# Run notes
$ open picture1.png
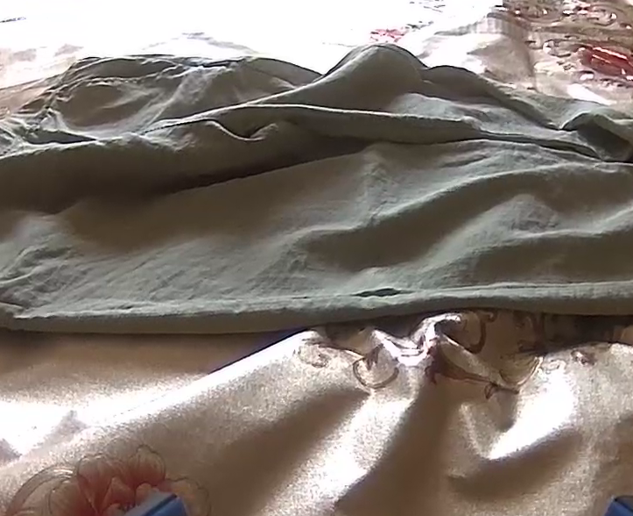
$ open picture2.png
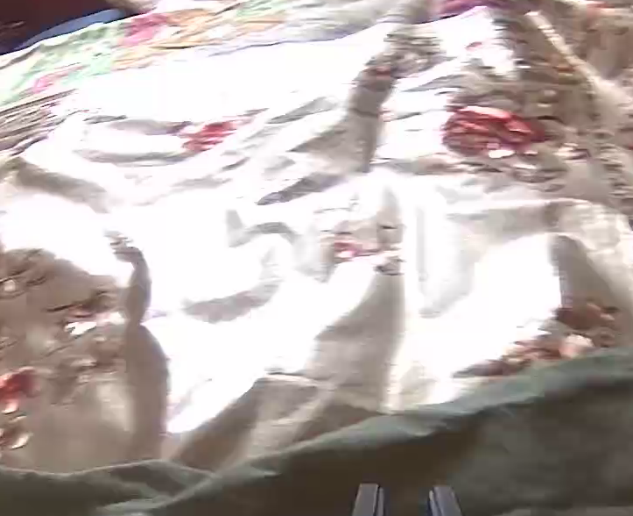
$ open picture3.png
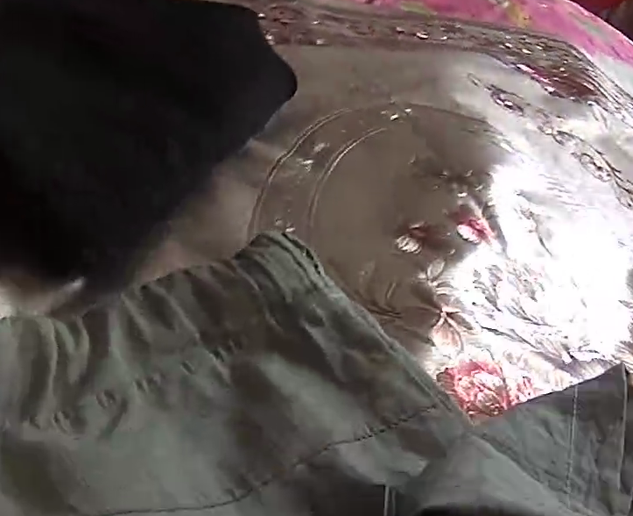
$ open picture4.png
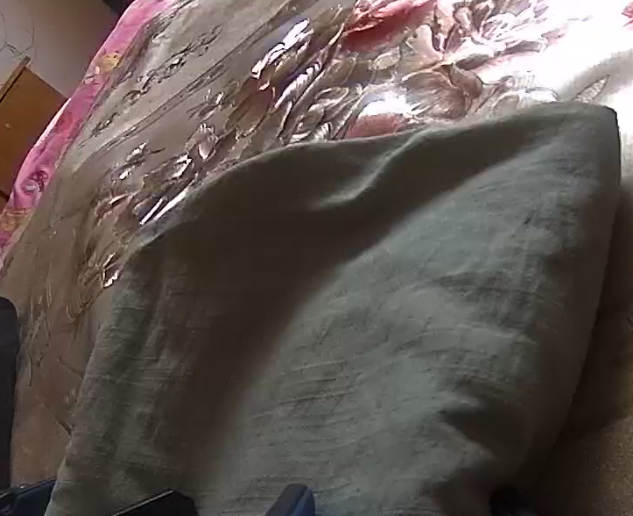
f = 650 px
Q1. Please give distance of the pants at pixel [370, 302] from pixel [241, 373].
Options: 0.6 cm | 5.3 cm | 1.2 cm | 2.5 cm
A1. 5.3 cm

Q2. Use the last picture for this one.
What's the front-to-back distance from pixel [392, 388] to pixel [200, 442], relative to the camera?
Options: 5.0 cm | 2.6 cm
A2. 5.0 cm

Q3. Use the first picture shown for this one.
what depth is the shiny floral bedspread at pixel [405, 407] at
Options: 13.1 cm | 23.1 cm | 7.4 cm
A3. 23.1 cm

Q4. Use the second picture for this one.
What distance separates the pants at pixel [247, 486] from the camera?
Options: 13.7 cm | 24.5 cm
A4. 24.5 cm

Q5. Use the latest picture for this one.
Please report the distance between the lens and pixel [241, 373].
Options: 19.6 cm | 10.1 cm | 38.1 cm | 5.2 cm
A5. 19.6 cm

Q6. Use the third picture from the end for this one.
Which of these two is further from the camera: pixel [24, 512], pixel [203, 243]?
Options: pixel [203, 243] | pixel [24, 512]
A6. pixel [203, 243]

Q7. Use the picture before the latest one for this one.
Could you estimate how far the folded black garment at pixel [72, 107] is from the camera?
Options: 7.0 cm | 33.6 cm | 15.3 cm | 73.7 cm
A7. 33.6 cm

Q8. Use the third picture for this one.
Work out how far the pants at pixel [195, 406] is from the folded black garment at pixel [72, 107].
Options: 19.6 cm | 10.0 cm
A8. 19.6 cm

